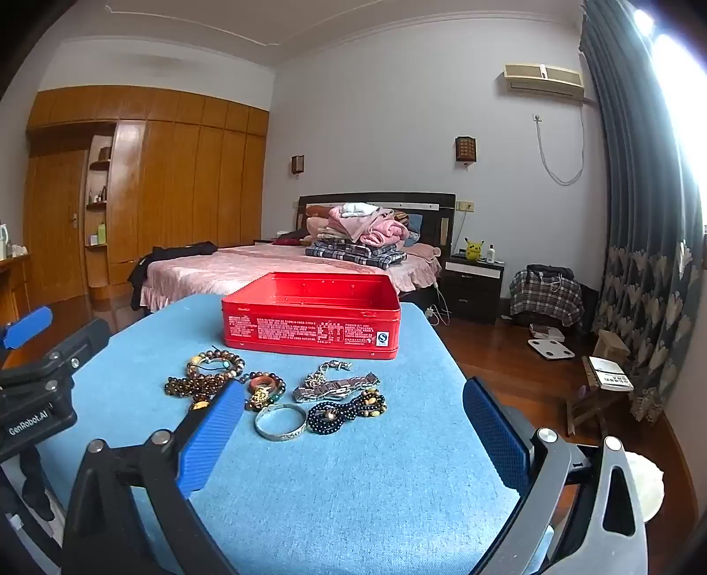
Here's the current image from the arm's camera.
<question>Can you tell me whether the blue cloth-covered table @ <354, 487> or point <274, 382> is closer to the camera?</question>
<answer>blue cloth-covered table @ <354, 487></answer>
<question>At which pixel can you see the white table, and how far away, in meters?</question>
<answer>not found</answer>
<question>Is the open red tin box out past 0.8 m from the camera?</question>
<answer>nope</answer>
